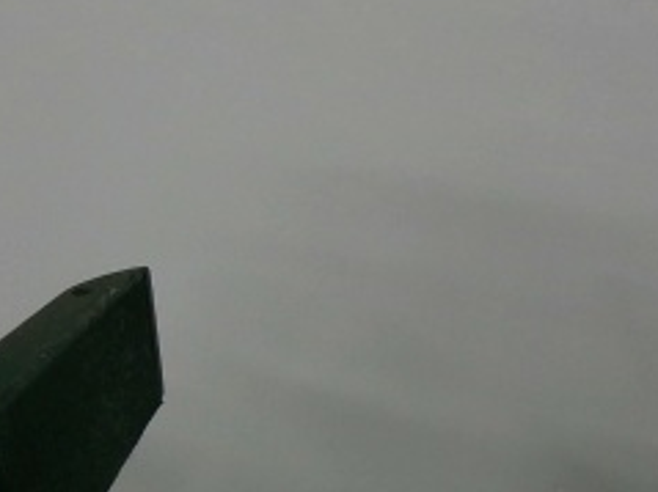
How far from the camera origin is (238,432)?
124 mm

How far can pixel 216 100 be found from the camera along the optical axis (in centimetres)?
19.4

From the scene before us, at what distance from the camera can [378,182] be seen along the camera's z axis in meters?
0.165

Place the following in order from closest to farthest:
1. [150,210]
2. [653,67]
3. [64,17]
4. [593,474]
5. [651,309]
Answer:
[593,474] → [651,309] → [150,210] → [653,67] → [64,17]

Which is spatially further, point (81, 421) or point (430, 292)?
point (430, 292)

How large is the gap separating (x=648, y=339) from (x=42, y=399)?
11.9 centimetres

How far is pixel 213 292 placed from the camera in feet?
0.483

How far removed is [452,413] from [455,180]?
0.068 meters

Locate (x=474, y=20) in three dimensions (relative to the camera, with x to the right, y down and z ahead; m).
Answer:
(0.053, -0.081, 0.212)

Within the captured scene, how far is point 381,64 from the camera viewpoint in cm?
19.9

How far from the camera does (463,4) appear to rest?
219 mm

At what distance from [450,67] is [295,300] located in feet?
0.332

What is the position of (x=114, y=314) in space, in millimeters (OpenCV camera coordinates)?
(-28, 9, 81)

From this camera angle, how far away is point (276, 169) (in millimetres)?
172

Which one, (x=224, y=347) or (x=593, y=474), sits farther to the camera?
(x=224, y=347)

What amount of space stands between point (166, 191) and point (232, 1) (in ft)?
0.329

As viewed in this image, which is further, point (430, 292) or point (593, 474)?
point (430, 292)

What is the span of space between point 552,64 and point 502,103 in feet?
0.088

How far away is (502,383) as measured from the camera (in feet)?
0.411

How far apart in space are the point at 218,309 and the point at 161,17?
0.447 feet

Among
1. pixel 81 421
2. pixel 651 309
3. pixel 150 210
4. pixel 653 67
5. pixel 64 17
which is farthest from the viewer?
pixel 64 17

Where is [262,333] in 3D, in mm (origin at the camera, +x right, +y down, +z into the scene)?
(-15, 20, 138)

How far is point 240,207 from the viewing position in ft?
0.538
